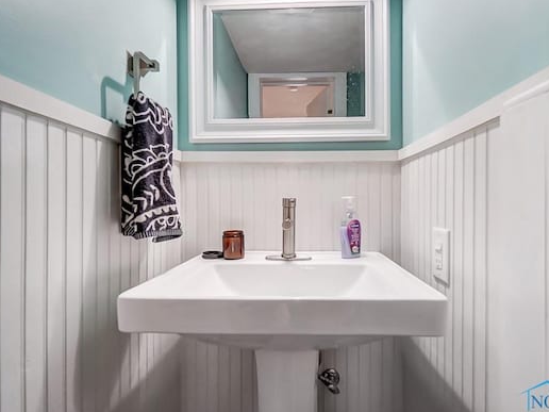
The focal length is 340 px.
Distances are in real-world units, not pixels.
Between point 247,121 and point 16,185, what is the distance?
0.75 meters

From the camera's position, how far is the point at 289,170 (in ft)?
3.90

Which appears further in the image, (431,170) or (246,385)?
(246,385)

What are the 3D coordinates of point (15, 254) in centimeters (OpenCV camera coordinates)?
(-42, 8, 58)

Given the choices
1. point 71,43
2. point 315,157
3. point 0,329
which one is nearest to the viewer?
point 0,329

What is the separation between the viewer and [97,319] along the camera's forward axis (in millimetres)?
802

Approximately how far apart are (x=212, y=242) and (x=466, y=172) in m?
0.84

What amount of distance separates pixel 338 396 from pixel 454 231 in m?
0.75

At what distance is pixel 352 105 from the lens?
1180mm

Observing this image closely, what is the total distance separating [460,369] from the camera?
757 millimetres

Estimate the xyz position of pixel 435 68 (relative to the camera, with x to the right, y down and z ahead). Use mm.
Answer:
(432, -367, 880)

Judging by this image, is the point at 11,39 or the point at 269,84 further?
the point at 269,84

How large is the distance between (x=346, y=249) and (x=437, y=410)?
0.49 meters

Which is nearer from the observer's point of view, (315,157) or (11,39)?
(11,39)

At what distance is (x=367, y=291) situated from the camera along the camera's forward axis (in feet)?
2.85

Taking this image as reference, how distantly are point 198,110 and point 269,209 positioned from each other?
1.41ft

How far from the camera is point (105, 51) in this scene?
815 millimetres

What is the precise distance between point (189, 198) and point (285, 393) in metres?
0.72

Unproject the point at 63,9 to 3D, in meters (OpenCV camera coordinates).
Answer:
(-0.40, -0.38, 0.68)

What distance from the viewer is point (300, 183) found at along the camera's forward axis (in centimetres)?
118

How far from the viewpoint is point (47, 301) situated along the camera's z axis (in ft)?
2.15

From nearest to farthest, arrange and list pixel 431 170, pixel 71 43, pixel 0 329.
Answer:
pixel 0 329 < pixel 71 43 < pixel 431 170

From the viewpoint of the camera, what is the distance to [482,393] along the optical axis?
0.66 metres
